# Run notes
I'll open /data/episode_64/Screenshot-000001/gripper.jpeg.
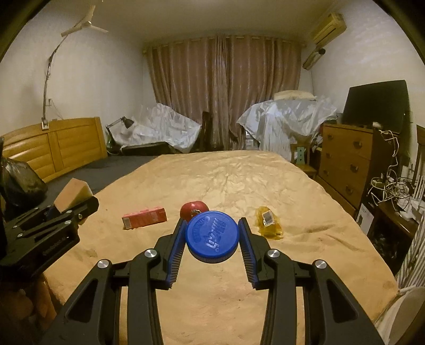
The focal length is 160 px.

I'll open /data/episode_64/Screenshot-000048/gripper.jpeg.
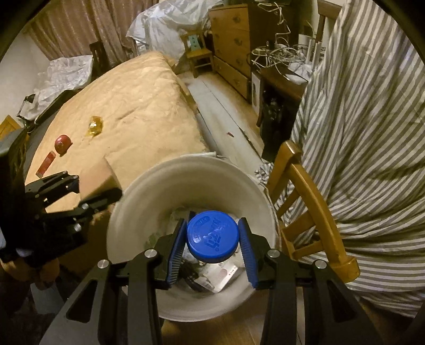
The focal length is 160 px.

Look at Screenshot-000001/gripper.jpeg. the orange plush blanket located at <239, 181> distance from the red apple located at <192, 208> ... 15.6 in
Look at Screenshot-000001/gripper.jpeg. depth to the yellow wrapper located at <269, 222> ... 14.1 in
